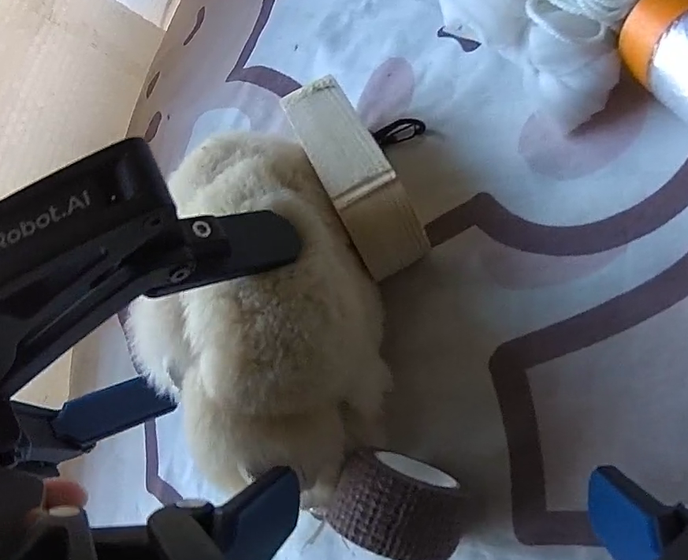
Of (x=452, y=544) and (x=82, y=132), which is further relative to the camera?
(x=82, y=132)

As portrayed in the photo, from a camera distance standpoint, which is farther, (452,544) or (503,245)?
(503,245)

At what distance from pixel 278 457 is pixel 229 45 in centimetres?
29.7

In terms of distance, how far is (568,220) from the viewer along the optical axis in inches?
7.61

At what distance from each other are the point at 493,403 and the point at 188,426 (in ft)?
0.332

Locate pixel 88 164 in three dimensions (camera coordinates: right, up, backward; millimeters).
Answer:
(-53, 24, -110)

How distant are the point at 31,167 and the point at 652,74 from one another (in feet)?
1.251

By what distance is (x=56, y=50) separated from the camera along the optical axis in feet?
1.221

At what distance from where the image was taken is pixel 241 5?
0.377 meters

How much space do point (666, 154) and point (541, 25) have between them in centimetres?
6.2

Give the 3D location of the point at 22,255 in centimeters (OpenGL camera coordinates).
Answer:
(-6.3, 0.6, -10.2)

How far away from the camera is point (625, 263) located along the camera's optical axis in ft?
0.580

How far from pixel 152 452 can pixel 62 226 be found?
0.744 ft

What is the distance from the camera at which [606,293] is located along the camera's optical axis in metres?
0.179

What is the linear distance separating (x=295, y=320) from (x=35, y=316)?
0.072 meters

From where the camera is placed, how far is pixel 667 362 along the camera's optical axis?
0.528ft

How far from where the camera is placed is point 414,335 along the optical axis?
0.716 feet

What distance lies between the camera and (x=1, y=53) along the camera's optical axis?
34.2 cm

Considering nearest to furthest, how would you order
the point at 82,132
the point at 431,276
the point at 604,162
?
1. the point at 604,162
2. the point at 431,276
3. the point at 82,132

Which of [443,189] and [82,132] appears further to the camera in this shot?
[82,132]

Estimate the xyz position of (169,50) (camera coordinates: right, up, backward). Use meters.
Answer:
(-0.143, 0.181, -0.427)

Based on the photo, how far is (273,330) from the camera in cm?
16.2

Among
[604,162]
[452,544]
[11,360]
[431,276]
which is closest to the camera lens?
[11,360]
